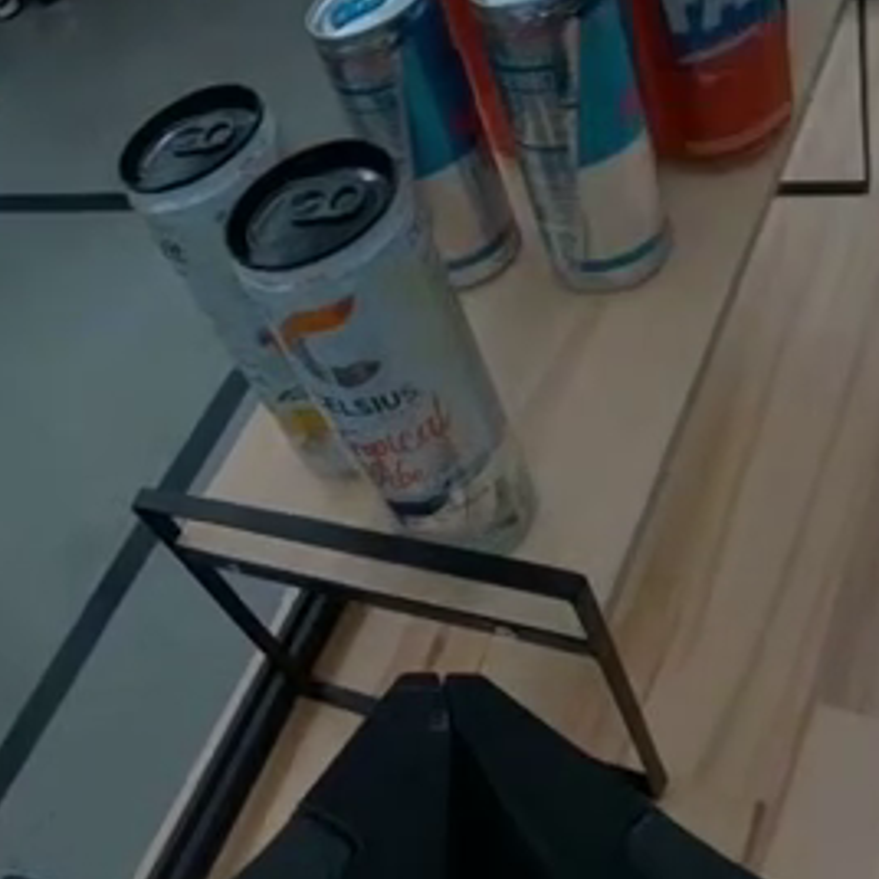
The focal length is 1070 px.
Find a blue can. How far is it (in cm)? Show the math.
Pixel: (582, 172)
Endpoints: (517, 132), (636, 97)
Size in the image = √((636 − 517)² + (132 − 97)²) = 124 px
Real size ≈ 4.5 cm
Depth = focal length × real size ÷ size in the image = 1070 × 4.5 ÷ 124 = 38.8 cm
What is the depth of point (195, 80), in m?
2.897
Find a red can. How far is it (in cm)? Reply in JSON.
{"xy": [706, 4], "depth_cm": 41.2}
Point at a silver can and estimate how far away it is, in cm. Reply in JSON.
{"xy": [339, 270], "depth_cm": 30.4}
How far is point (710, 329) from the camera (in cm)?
42.5
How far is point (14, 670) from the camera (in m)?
1.864
